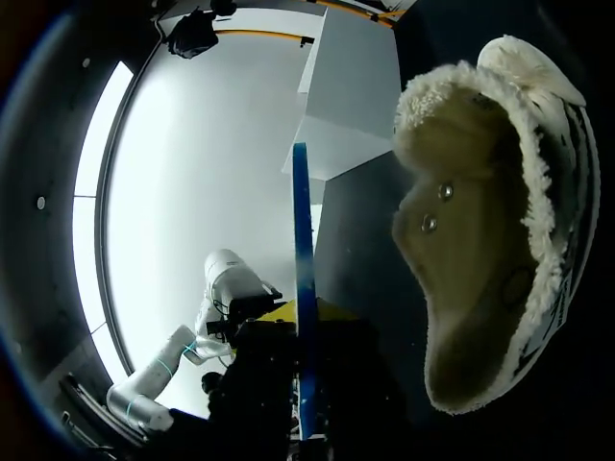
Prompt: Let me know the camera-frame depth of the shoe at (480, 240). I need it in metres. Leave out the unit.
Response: 0.077

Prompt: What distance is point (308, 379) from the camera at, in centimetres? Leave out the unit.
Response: 6.7

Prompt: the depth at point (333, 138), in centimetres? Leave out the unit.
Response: 27.3

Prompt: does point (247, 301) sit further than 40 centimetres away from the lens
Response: No.

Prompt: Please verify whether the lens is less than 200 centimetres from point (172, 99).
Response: Yes.

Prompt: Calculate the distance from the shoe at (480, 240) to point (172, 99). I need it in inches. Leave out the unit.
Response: 77.6

